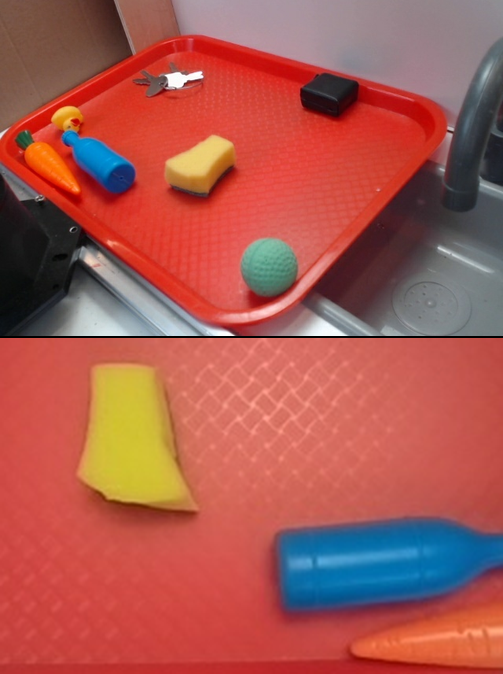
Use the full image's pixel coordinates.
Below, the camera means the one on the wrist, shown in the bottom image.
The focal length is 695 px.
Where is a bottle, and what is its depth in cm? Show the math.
Pixel: (394, 561)
Edges: (411, 520), (418, 599)
Apparent size = √((418 - 411)² + (599 - 520)²) = 79 px
Real size ≈ 3.0 cm
Distance from the camera = focal length × real size / apparent size = 695 × 3.0 / 79 = 26.4 cm
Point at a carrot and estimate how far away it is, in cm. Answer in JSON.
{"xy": [479, 629], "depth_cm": 26.2}
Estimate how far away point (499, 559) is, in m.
0.266
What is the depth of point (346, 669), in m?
0.270
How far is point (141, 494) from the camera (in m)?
0.262
